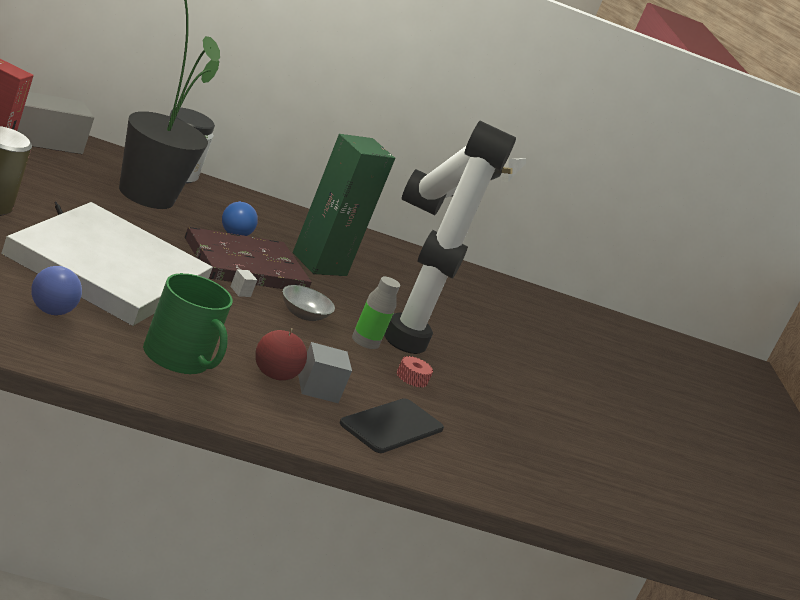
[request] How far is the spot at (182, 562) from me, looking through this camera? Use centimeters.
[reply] 297
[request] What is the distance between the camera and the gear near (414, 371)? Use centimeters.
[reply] 216
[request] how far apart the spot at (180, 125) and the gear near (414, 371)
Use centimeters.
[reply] 59
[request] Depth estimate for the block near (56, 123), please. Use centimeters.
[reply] 241
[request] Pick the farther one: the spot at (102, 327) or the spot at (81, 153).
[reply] spot at (81, 153)
